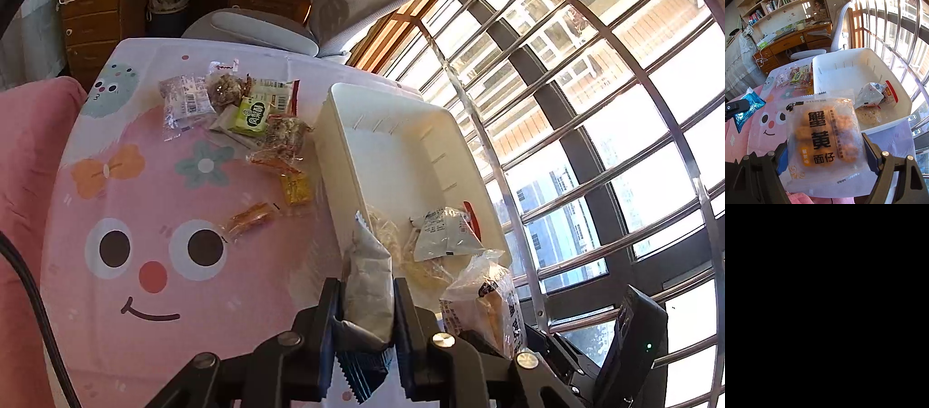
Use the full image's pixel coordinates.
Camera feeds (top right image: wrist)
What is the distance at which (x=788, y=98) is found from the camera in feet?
1.274

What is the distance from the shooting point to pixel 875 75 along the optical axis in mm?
347

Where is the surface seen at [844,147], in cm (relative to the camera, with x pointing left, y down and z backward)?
(-1.6, 4.4, -8.3)

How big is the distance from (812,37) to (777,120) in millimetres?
1040

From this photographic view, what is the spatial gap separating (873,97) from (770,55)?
1399 millimetres

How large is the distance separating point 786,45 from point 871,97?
1228mm

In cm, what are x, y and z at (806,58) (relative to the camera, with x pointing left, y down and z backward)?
(12.1, -26.4, -53.5)

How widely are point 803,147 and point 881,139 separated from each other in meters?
0.236

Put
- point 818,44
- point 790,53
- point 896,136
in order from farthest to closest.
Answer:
point 790,53, point 818,44, point 896,136

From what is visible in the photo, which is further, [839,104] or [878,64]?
[878,64]

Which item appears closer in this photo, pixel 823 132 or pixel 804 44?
pixel 823 132

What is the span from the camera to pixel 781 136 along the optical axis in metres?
0.298

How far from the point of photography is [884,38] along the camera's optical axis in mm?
398

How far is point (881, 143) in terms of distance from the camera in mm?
219

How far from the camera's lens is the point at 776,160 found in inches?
2.44

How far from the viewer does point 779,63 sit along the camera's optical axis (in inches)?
47.80

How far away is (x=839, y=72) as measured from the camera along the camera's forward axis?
1.310ft

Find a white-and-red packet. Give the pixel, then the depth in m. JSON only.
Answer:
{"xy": [875, 94], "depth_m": 0.206}
